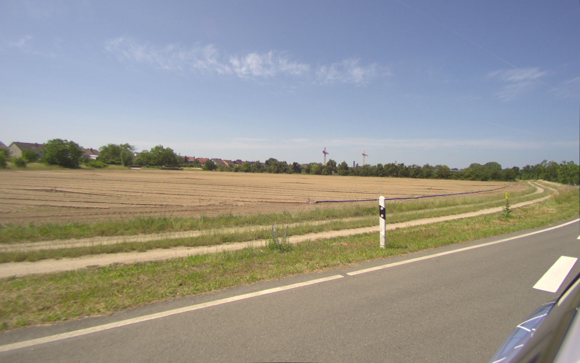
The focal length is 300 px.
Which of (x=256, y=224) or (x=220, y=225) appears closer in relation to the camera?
(x=256, y=224)

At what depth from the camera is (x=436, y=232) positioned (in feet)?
27.4

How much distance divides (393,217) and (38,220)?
11665 millimetres

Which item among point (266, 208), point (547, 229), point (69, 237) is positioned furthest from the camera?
point (266, 208)

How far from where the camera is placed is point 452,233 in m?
8.46

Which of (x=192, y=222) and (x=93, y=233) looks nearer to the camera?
(x=93, y=233)

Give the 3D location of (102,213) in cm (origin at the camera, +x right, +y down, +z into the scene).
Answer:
(-685, 128, 1117)

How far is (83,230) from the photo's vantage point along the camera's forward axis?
8.38 m

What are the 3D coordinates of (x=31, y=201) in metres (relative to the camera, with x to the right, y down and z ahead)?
(-12.48, 1.09, 14.69)

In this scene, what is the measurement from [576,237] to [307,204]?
10918mm

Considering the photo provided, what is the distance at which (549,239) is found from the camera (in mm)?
7885

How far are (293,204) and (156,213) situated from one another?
7.10 meters

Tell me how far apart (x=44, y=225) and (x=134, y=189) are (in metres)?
17.5

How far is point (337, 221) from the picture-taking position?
10.4 meters

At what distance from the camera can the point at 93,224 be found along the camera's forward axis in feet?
28.1

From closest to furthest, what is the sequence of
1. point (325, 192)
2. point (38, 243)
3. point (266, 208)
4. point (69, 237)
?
point (38, 243), point (69, 237), point (266, 208), point (325, 192)

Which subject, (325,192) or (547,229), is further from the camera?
(325,192)

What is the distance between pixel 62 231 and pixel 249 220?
5356 mm

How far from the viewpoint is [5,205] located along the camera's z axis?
1267 cm

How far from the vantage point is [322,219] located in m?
10.2

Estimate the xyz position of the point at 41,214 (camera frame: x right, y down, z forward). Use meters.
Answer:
(-8.72, 1.23, 10.71)

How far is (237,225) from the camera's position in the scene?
33.7ft

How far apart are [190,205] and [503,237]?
11.9 m
